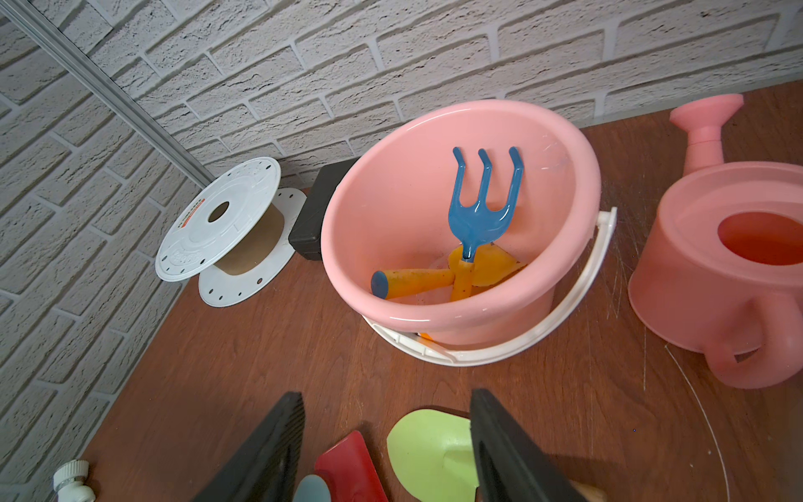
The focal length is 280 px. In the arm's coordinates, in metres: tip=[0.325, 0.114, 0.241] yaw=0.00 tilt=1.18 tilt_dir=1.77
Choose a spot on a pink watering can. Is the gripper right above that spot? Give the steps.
Pink watering can: pixel (717, 276)
Where the gripper would land: (498, 461)
Offset right in the picture ≈ 0.167 m
Offset up in the picture ≈ 0.079 m
Picture right, in the arm's axes = (cos(yaw), sin(yaw)) = (cos(0.00), sin(0.00)) = (1.000, 0.000)
Picture up, in the arm's axes = (-sin(yaw), cos(yaw)) = (0.000, 1.000)
Move = offset right · picture right + offset up · picture up = 0.167 · (1.000, 0.000) + 0.079 · (0.000, 1.000) = (0.167, 0.079) m
Target = tip + move = (0.325, 0.114) + (0.167, 0.079) = (0.492, 0.193) m
Length of the move = √(0.167² + 0.079²) = 0.185 m
Lined up (within 0.02 m)? 0.185 ≥ 0.02, so no
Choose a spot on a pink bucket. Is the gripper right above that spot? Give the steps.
Pink bucket: pixel (386, 222)
Where the gripper would land: (498, 461)
Offset right in the picture ≈ -0.059 m
Offset up in the picture ≈ 0.198 m
Picture right, in the arm's axes = (cos(yaw), sin(yaw)) = (cos(0.00), sin(0.00)) = (1.000, 0.000)
Picture up, in the arm's axes = (-sin(yaw), cos(yaw)) = (0.000, 1.000)
Move = offset right · picture right + offset up · picture up = -0.059 · (1.000, 0.000) + 0.198 · (0.000, 1.000) = (-0.059, 0.198) m
Target = tip + move = (0.325, 0.114) + (-0.059, 0.198) = (0.266, 0.312) m
Length of the move = √((-0.059)² + 0.198²) = 0.207 m
Lined up (within 0.02 m)? 0.207 ≥ 0.02, so no
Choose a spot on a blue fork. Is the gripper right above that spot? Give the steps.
Blue fork: pixel (478, 225)
Where the gripper would land: (498, 461)
Offset right in the picture ≈ 0.034 m (as if seen from straight overhead; perspective puts the point's pixel left of the landing spot)
Offset up in the picture ≈ 0.179 m
Picture right, in the arm's axes = (cos(yaw), sin(yaw)) = (cos(0.00), sin(0.00)) = (1.000, 0.000)
Picture up, in the arm's axes = (-sin(yaw), cos(yaw)) = (0.000, 1.000)
Move = offset right · picture right + offset up · picture up = 0.034 · (1.000, 0.000) + 0.179 · (0.000, 1.000) = (0.034, 0.179) m
Target = tip + move = (0.325, 0.114) + (0.034, 0.179) = (0.359, 0.293) m
Length of the move = √(0.034² + 0.179²) = 0.182 m
Lined up (within 0.02 m)? 0.182 ≥ 0.02, so no
